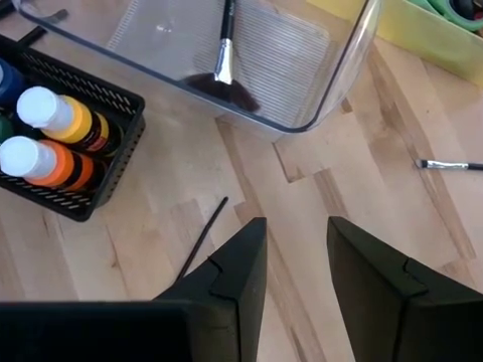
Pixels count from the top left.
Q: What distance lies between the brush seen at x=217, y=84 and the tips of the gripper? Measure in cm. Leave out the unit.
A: 25.4
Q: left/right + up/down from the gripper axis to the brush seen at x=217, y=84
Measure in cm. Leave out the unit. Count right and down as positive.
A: [-6.7, -2.9]
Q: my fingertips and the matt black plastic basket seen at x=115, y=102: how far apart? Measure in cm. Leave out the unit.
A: 25.5
